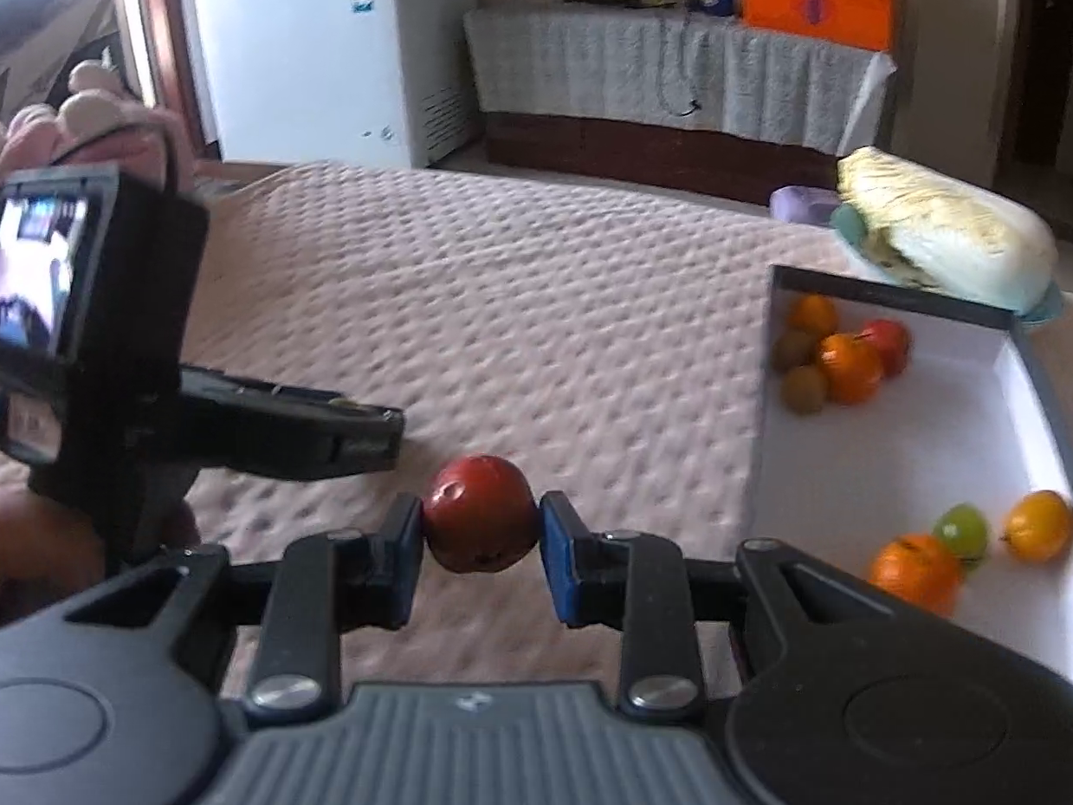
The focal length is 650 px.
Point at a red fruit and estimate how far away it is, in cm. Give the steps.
Location: (481, 527)
Edges: (462, 458), (496, 571)
Size in pixels = √((496 - 462)² + (571 - 458)²) = 118 px
True size ≈ 2.7 cm
Depth = focal length × true size / size in pixels = 650 × 2.7 / 118 = 14.9 cm
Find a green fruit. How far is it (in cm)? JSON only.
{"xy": [961, 529], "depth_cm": 20.5}
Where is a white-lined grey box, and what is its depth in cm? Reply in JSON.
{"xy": [1022, 442], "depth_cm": 26.5}
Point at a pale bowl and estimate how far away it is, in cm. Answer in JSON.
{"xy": [849, 223], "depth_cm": 44.5}
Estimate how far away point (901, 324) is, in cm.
31.4
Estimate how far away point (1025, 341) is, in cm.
28.2
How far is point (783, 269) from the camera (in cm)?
36.3
